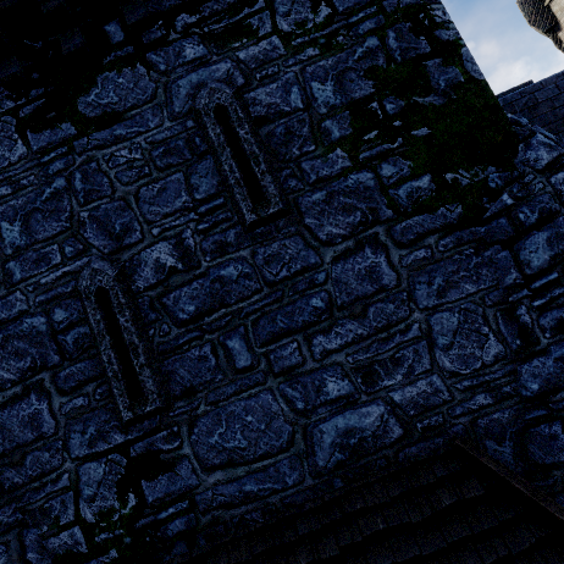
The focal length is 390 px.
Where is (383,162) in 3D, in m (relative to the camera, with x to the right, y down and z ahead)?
(1.32, -1.54, 4.95)

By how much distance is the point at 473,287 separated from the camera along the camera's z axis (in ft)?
15.3

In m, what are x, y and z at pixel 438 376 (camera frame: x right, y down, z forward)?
(1.86, 1.11, 4.62)

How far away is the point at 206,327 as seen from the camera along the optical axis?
499cm

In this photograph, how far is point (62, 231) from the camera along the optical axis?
5.35m

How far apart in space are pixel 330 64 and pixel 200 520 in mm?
6011

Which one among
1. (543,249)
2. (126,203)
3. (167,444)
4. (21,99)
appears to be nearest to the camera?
(543,249)

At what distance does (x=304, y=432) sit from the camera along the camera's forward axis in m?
4.73

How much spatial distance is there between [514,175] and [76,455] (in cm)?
648

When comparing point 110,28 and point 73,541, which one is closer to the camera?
point 73,541

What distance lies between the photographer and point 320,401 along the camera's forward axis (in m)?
4.75

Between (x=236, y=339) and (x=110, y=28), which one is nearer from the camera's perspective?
(x=236, y=339)

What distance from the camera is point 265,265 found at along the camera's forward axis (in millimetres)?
4989

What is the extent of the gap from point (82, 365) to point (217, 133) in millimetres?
3492

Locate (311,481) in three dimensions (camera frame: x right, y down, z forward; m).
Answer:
(0.36, 2.33, 4.67)

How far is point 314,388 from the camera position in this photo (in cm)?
477

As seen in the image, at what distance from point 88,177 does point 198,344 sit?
2.78m

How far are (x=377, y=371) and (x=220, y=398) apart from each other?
1.95m

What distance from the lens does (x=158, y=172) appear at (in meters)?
5.28

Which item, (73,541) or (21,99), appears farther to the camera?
(21,99)

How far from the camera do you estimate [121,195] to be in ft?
17.4

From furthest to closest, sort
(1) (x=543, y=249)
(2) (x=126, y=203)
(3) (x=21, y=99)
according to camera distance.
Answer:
(3) (x=21, y=99)
(2) (x=126, y=203)
(1) (x=543, y=249)

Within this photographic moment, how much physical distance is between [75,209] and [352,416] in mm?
4538
